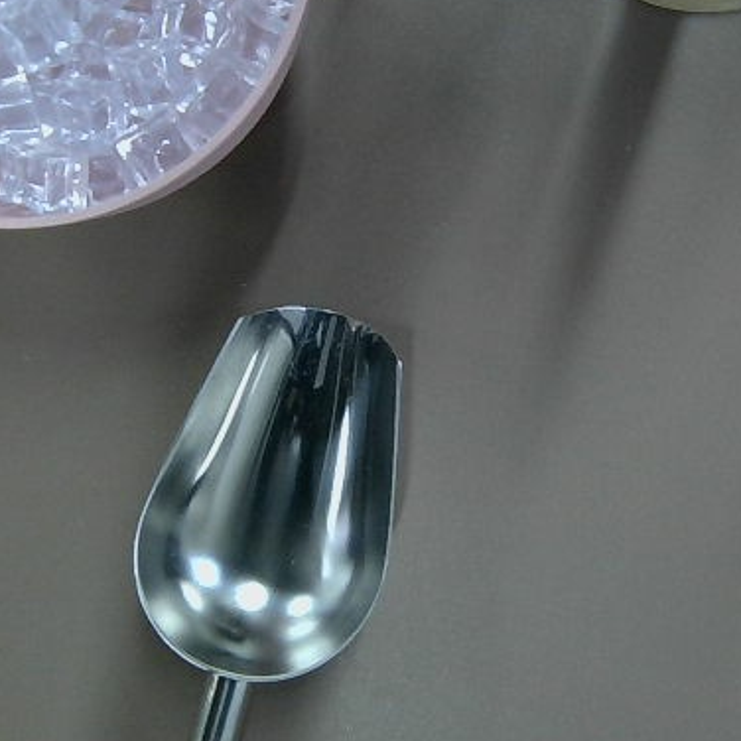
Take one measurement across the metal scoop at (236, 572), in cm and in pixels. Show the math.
Actual size ≈ 9.7 cm
Edge pixels: (135, 560), (379, 589)
Size in pixels = √((379 − 135)² + (589 − 560)²) = 246 px
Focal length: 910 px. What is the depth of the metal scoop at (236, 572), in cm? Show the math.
Distance from the camera = focal length × actual size / size in pixels = 910 × 9.7 / 246 = 35.9 cm
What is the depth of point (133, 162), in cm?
32.5
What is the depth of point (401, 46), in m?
0.389
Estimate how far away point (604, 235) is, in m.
0.387
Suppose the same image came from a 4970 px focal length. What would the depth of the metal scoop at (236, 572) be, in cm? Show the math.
Distance from the camera = focal length × actual size / size in pixels = 4970 × 9.7 / 246 = 196.0 cm
